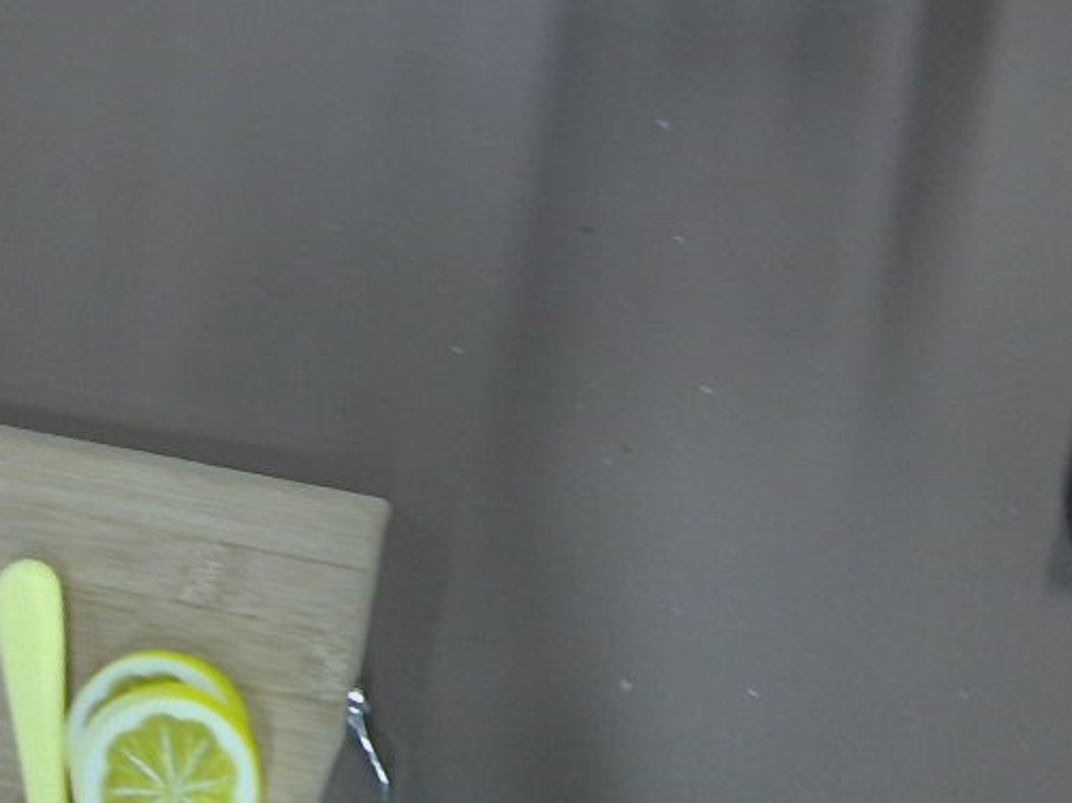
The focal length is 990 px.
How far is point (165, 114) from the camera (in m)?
0.342
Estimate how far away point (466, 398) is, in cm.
33.8
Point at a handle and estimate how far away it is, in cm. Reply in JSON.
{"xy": [28, 611], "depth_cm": 31.8}
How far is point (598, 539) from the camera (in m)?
0.336
